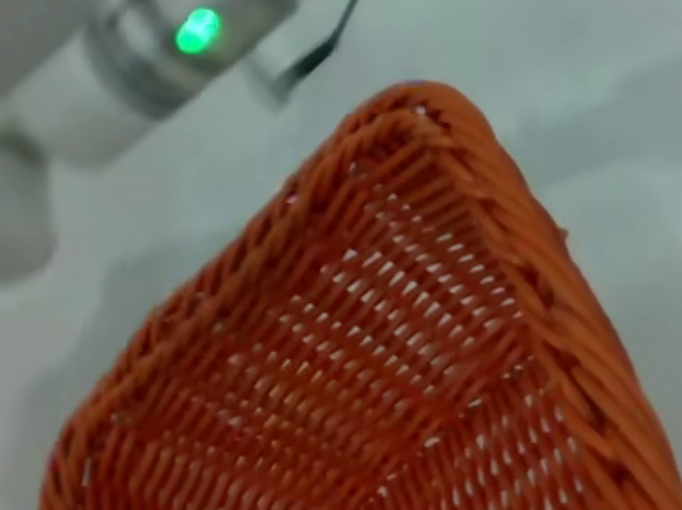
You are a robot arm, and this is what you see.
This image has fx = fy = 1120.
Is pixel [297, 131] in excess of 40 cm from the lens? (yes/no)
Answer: Yes.
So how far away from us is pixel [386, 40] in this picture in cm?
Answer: Close to 74.6 cm.
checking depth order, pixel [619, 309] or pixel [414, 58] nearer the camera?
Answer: Pixel [619, 309], by the look of it.
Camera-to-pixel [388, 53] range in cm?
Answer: Pixel [388, 53] sits about 73.4 cm away.
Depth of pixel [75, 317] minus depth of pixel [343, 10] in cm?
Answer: Depth difference is -13.6 cm.
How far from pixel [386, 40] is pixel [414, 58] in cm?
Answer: Around 3.7 cm.
